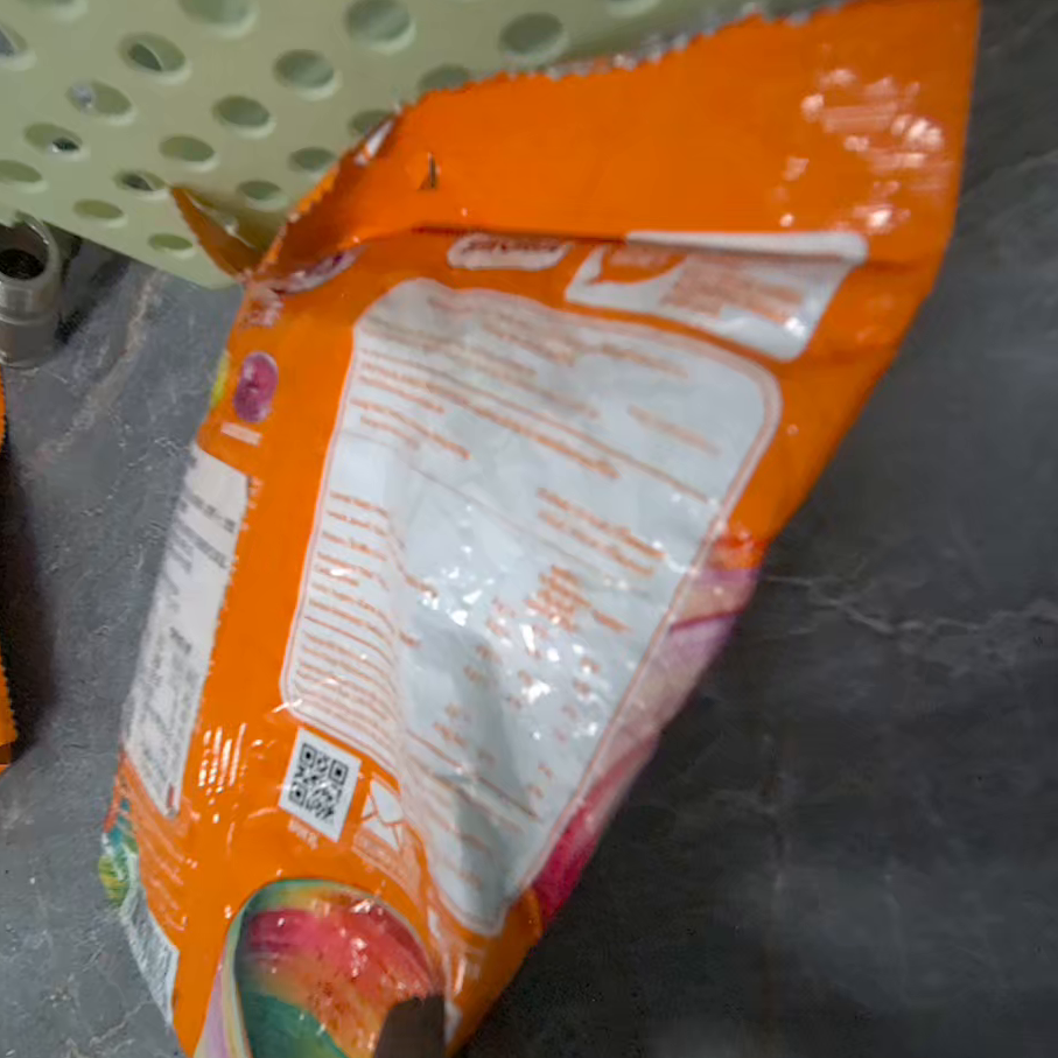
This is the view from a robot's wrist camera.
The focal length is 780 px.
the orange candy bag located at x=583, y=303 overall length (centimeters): 16
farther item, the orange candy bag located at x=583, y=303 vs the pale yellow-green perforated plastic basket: pale yellow-green perforated plastic basket
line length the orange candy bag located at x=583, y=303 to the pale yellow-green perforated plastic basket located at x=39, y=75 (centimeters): 9
